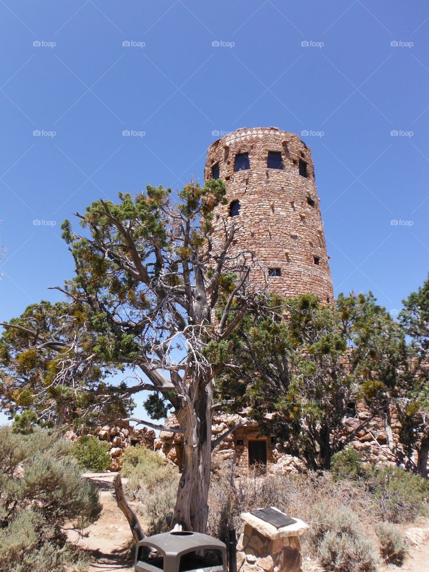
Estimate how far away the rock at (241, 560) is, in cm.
567.0
